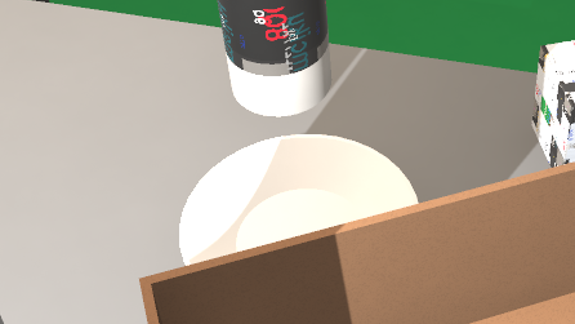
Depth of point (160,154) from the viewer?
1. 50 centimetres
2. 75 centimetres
2

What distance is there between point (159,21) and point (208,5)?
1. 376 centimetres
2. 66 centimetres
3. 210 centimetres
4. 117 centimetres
4

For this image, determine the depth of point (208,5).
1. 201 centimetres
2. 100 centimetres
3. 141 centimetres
1

